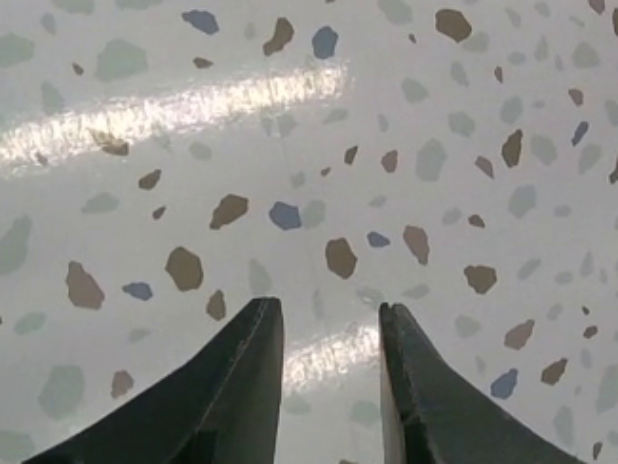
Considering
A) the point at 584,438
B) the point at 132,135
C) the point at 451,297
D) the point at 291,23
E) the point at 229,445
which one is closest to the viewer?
the point at 229,445

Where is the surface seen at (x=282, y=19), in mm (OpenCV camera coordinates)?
(-12, -95, 329)

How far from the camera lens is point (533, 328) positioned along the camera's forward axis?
1.253 feet

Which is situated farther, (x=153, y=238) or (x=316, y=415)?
(x=316, y=415)

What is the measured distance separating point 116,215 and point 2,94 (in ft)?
0.207

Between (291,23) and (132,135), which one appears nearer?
(132,135)

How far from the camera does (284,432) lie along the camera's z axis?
334 mm

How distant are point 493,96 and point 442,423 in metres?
0.310

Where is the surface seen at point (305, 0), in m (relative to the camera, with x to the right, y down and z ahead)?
(-0.002, -0.105, 0.333)

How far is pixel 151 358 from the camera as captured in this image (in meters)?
0.313

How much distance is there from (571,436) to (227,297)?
205mm

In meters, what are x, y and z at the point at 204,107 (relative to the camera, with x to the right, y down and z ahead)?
(-0.044, -0.053, 0.318)

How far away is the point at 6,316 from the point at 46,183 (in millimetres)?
53

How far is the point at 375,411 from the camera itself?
1.149 ft

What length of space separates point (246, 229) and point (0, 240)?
9.6 cm

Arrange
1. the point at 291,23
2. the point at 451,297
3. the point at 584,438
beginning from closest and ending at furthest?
the point at 291,23
the point at 451,297
the point at 584,438

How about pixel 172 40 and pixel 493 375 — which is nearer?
pixel 172 40

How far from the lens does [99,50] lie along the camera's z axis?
30.2cm

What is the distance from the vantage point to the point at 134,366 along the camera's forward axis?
12.22 inches

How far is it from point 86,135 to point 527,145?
0.217 metres

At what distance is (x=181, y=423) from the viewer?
0.087 meters

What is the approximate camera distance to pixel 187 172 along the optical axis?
0.316 m

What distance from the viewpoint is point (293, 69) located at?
33.2 cm
